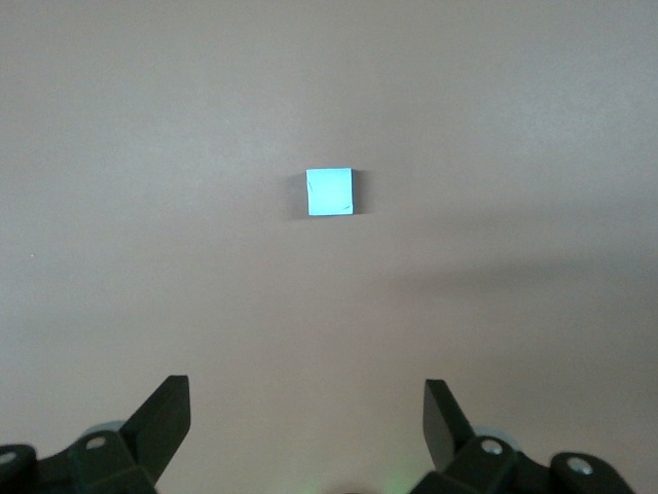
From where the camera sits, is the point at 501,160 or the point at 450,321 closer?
the point at 501,160

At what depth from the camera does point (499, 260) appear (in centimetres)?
58.8

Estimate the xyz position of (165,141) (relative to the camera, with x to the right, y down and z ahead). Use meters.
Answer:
(-0.246, -0.162, 0.584)

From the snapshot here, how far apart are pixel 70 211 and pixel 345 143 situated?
0.435 meters

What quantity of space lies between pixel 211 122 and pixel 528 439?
27.31 inches

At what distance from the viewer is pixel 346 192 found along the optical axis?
529 mm

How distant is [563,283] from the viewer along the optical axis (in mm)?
588

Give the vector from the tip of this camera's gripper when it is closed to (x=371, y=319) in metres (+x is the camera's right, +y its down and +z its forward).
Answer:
(0.071, 0.042, 0.449)

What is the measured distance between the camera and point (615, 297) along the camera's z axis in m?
0.587

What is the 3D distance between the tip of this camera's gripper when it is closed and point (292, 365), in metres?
0.487

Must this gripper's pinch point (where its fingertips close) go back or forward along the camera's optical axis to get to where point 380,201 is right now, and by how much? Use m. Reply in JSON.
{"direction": "forward", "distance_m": 0.419}

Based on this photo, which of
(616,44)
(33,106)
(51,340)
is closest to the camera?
(616,44)

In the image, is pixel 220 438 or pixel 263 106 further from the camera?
pixel 220 438

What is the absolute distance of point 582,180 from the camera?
563 millimetres

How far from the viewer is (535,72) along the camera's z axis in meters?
0.542

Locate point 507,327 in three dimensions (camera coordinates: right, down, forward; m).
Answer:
(0.267, 0.116, 0.604)

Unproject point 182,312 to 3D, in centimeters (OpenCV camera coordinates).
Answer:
(-23.7, 9.6, 62.8)

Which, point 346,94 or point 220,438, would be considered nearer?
point 346,94

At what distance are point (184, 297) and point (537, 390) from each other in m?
0.570

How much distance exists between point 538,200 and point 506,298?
0.497 feet

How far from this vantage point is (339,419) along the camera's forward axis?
0.644m

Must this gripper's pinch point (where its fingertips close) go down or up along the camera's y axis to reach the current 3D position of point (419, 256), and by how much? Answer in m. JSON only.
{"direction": "up", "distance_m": 0.054}

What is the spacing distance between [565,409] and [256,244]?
546 mm

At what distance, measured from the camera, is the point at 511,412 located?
0.626m

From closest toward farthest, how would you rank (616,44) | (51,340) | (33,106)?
(616,44) → (33,106) → (51,340)

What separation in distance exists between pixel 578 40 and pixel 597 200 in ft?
0.717

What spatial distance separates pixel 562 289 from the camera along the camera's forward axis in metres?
0.590
